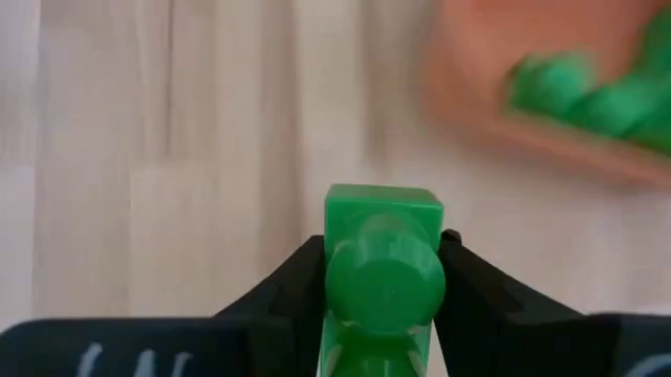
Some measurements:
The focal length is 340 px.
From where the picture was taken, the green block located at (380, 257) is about 0.070 metres away.
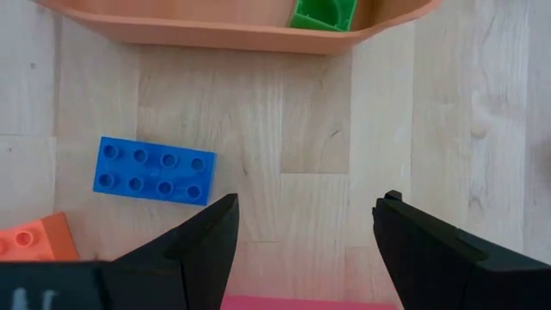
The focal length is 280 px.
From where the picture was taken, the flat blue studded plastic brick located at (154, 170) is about 0.155 metres away.
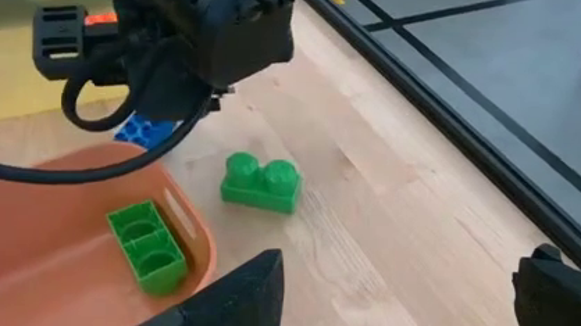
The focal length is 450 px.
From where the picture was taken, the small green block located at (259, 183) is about 0.387 metres away.
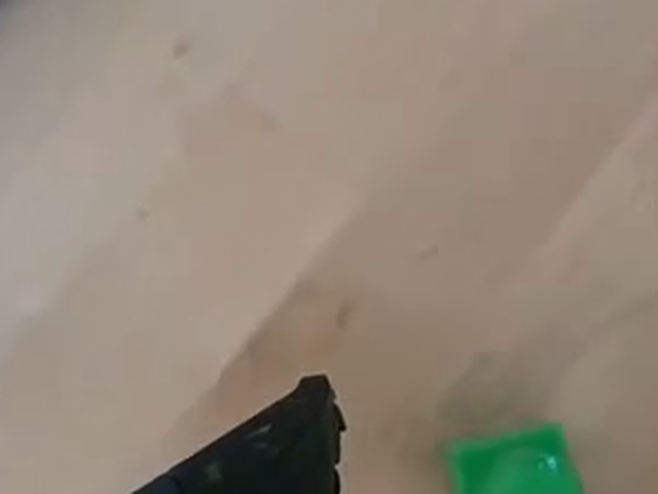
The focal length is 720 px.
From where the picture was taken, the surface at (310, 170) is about 0.204 metres away.
